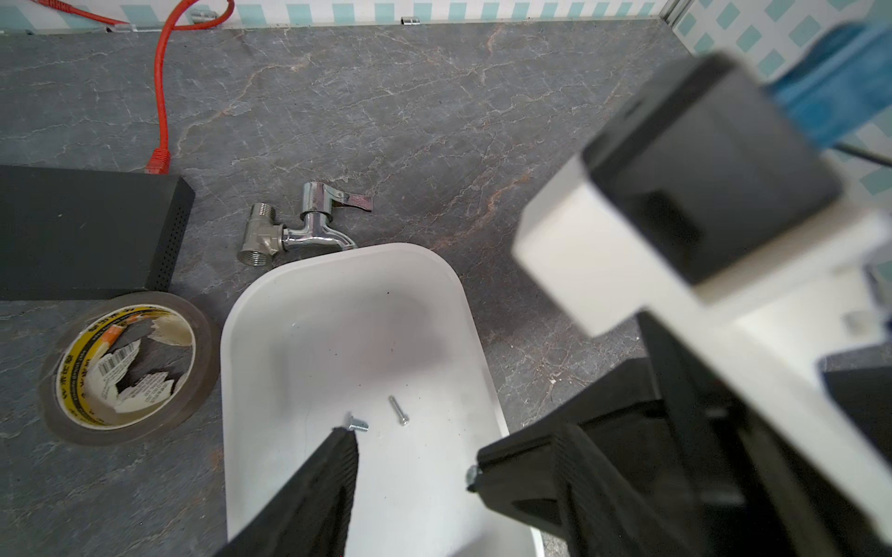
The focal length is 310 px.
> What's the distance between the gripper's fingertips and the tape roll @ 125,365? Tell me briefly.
Around 26.2 cm to the tape roll @ 125,365.
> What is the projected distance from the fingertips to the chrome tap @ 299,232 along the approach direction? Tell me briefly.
Roughly 20.2 cm ahead of the tips.
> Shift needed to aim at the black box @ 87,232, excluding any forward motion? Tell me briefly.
Approximately 28.2 cm to the left and 0.4 cm up.
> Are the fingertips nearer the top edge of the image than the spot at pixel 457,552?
Yes.
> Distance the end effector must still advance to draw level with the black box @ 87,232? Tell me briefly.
Close to 16.5 cm.
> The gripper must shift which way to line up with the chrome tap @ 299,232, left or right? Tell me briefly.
Left.
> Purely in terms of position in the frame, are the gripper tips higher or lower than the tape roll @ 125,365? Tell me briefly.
In the frame, the gripper tips appear lower than the tape roll @ 125,365.
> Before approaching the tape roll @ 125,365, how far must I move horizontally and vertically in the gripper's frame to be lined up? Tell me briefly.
Move 23.0 cm to the left and 6.8 cm down.
